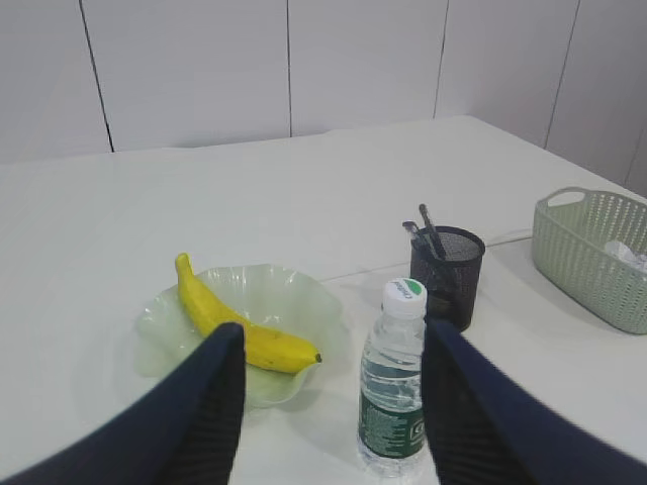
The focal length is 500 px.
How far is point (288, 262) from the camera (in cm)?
71.9
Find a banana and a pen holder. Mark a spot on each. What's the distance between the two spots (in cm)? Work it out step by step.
Banana: pixel (273, 349), depth ≈ 50.2 cm
Pen holder: pixel (450, 278), depth ≈ 54.9 cm
Difference in the image plane ≈ 20.1 cm
Depth difference = 54.9 - 50.2 = 4.7 cm
Straight-line distance = √(difference in the image plane² + depth difference²) = √(20.1² + 4.7²) = 20.6 cm
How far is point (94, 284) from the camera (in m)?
0.665
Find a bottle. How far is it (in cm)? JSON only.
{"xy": [391, 423], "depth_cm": 39.0}
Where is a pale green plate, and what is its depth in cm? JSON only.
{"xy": [277, 297], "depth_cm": 59.7}
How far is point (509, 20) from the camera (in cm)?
125.9
